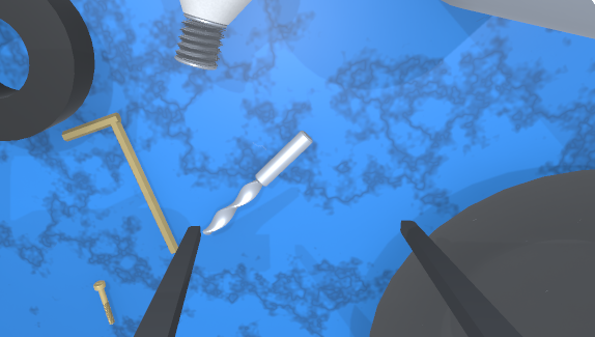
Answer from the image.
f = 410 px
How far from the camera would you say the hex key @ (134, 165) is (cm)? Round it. 18 cm
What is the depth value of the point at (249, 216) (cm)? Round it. 19 cm
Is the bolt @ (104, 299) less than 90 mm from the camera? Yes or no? no
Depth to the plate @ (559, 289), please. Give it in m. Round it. 0.21 m
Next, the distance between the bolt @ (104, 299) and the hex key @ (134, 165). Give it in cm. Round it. 8 cm
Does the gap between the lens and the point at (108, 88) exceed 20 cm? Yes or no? no
